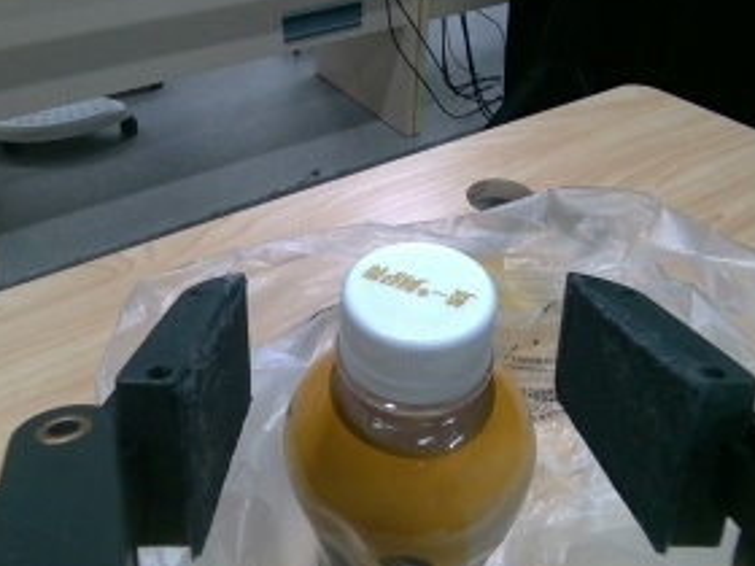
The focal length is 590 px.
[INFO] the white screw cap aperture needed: 1 inch.
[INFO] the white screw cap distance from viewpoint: 4 inches.
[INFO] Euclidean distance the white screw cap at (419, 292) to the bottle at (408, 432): 1 inch.
